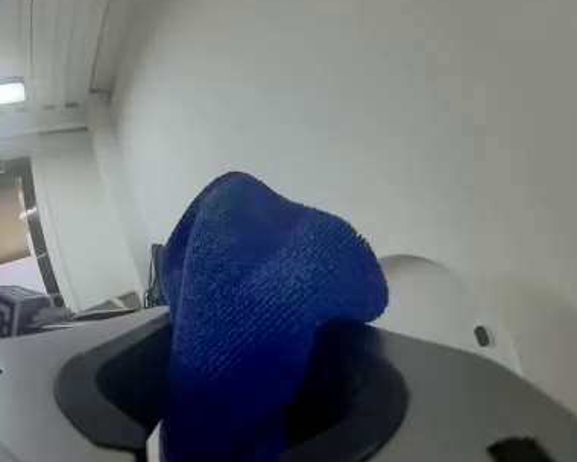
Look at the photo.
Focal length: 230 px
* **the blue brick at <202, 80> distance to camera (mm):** not in frame
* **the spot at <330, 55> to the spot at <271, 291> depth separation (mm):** 308
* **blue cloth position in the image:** <254, 313>
